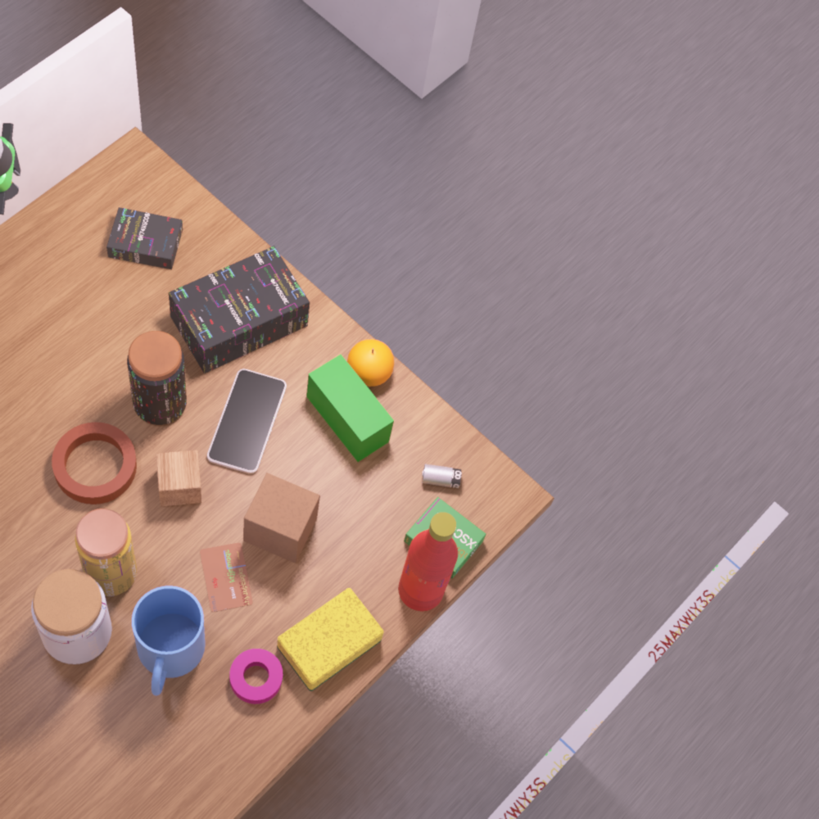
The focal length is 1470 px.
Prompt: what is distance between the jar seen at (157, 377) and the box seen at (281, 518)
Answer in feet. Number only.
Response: 0.8

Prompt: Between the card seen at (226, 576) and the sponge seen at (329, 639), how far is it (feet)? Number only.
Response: 0.5

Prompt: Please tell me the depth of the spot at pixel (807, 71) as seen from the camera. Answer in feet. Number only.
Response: 11.2

